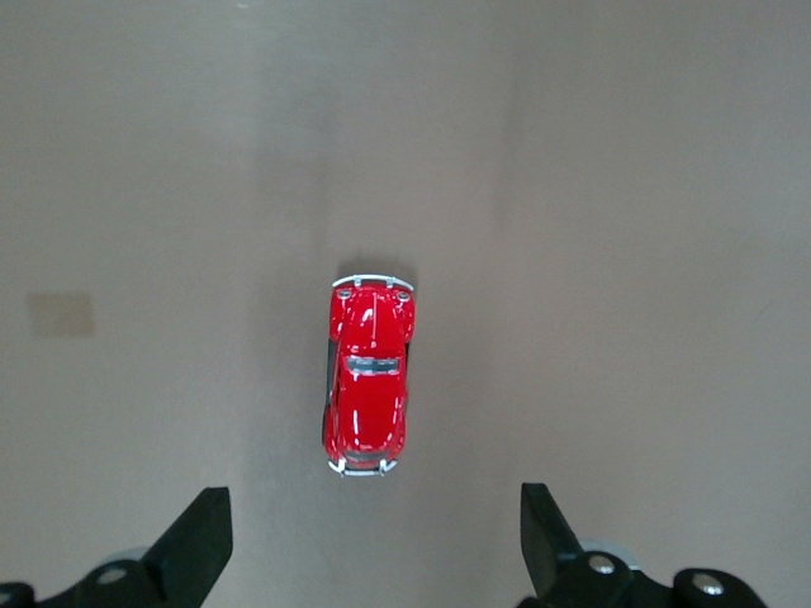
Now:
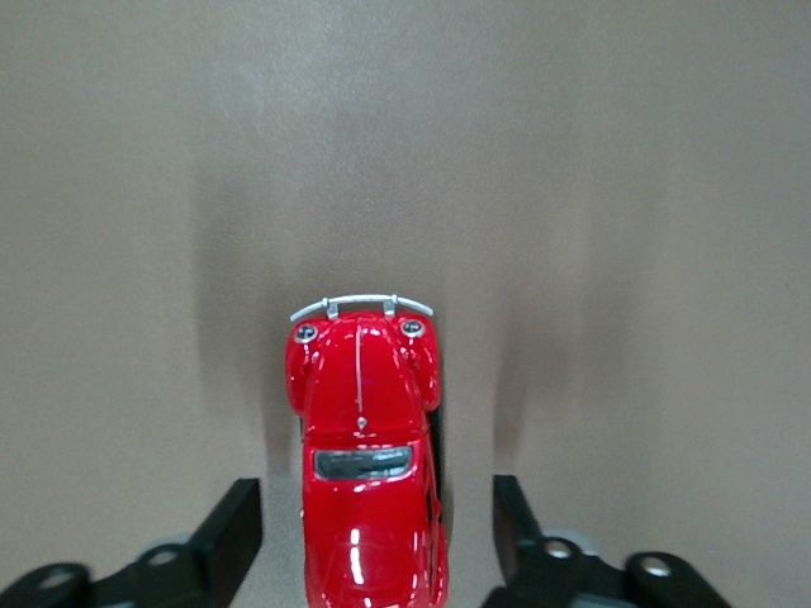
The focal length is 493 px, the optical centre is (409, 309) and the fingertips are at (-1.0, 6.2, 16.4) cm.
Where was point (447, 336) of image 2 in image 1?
[417, 296]
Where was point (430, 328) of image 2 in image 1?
[411, 298]
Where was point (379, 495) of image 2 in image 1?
[379, 383]
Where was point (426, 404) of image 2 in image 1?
[405, 338]
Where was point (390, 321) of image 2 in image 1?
[390, 291]
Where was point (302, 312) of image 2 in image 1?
[340, 281]
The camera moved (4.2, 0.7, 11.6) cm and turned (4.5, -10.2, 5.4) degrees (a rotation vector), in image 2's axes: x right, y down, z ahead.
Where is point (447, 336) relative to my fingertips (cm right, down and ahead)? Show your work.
Same point in image 1: (417, 296)
Lens distortion: small
Corrected for the turn = (417, 296) rotated by (-4.5, 10.2, -5.4) degrees = (507, 330)
Shift in x = 507 - 447 = 60 px
Pixels from centre = 507 - 409 = 98 px
Depth = (focal length * move right - pixels from centre * move ahead) / shift = (493 * 4.2 - 98 * 11.6) / 60 = (2070.6 - 1136.8) / 60 = 933.8 / 60 = 15.6 cm
Right of the camera = (x - centre x) * depth / focal length = (447 - 409) * 15.6 / 493 = 1.2 cm
Down from the camera = (y - centre y) * depth / focal length = (336 - 309) * 15.6 / 493 = 0.9 cm
Offset = (right, down, depth) - fingertips = (1.2, 0.9, 15.6) - (-1.0, 6.2, 16.4) = (2.2, -5.3, -0.8) cm
Is that point where the fingertips would close? no
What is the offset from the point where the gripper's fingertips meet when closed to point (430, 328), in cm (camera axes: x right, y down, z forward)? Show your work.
Same point in image 1: (411, 298)
Lens distortion: small
Corrected for the turn = (411, 298) rotated by (-4.5, 10.2, -5.4) degrees = (501, 333)
Shift in x = 501 - 430 = 71 px
Pixels from centre = 501 - 409 = 92 px
Depth = (focal length * move right - pixels from centre * move ahead) / shift = (493 * 4.2 - 92 * 11.6) / 71 = (2070.6 - 1067.2) / 71 = 1003.4 / 71 = 14.1 cm
Right of the camera = (x - centre x) * depth / focal length = (430 - 409) * 14.1 / 493 = 0.6 cm
Down from the camera = (y - centre y) * depth / focal length = (328 - 309) * 14.1 / 493 = 0.5 cm
Offset = (right, down, depth) - fingertips = (0.6, 0.5, 14.1) - (-1.0, 6.2, 16.4) = (1.6, -5.7, -2.3) cm
Is that point where the fingertips would close? no
